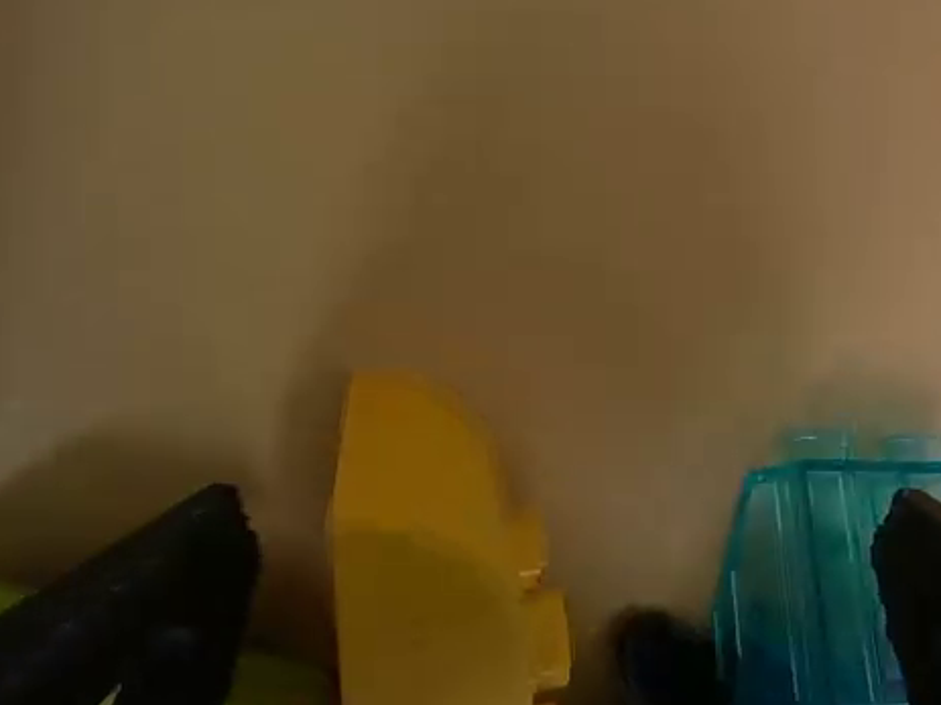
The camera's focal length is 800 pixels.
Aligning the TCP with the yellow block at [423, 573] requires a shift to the left.
